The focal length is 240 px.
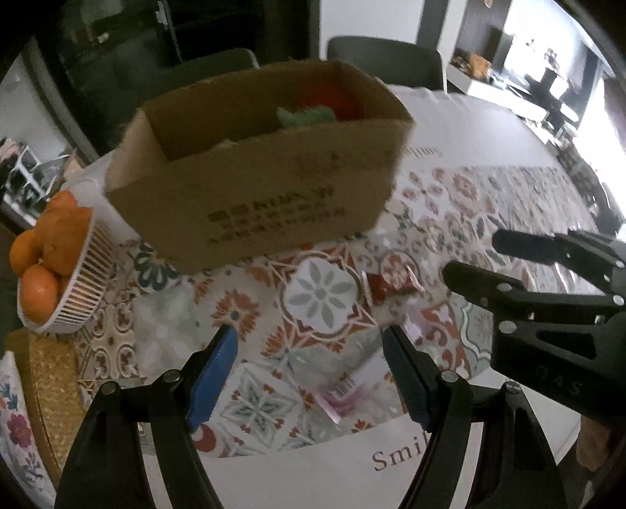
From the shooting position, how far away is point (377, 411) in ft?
0.656

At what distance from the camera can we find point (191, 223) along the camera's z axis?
0.174m

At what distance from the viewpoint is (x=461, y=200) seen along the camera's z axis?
300mm

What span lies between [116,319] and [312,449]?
0.918 ft

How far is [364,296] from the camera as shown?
0.246m

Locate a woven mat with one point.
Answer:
(51, 376)

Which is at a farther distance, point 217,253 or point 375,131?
point 217,253

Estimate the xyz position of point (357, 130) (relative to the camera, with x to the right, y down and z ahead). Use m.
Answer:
(0.030, -0.087, 0.134)

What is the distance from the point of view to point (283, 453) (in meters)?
0.183

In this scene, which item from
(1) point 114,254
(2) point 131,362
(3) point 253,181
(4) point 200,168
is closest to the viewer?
(4) point 200,168

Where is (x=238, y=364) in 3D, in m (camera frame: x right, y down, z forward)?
(-0.071, 0.097, 0.218)

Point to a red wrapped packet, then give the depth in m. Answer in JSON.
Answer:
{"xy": [385, 284], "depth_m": 0.233}

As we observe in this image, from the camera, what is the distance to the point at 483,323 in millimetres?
230

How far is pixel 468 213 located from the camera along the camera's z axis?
0.953 ft

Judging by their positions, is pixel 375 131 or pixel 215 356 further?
pixel 375 131

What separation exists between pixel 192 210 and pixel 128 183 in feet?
0.181

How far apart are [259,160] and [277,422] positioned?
8.86 inches

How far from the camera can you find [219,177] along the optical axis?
14.1 cm

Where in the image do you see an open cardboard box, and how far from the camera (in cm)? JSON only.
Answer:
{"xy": [258, 184], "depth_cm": 15.9}

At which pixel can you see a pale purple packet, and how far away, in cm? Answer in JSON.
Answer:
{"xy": [344, 396], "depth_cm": 19.1}

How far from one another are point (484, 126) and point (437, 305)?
1.681 feet
